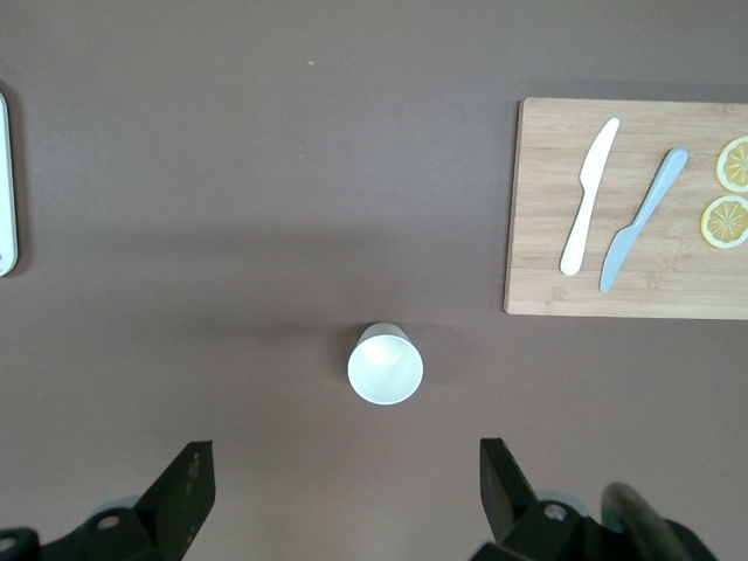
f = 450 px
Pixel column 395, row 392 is 7 centimetres above the table.
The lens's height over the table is 52 centimetres.
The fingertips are 37 centimetres off the table.
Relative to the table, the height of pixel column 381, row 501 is 0 centimetres.
